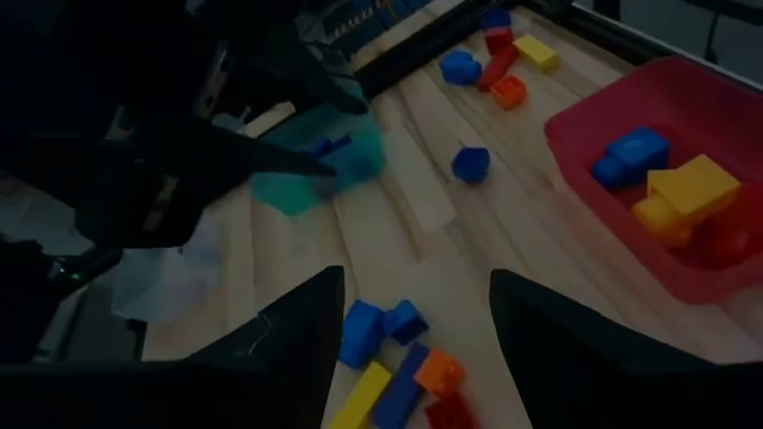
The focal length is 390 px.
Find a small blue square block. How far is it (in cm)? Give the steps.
Position in the image: (361, 328)
Endpoints: (349, 366), (372, 305)
Apparent size = √((372 - 349)² + (366 - 305)²) = 65 px
Actual size ≈ 5.9 cm
Depth = focal length · actual size / apparent size = 390 · 5.9 / 65 = 35.4 cm
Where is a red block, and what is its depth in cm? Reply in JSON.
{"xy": [504, 58], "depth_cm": 51.5}
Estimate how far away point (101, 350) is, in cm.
206.4
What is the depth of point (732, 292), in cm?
26.3
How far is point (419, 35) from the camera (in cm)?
64.5
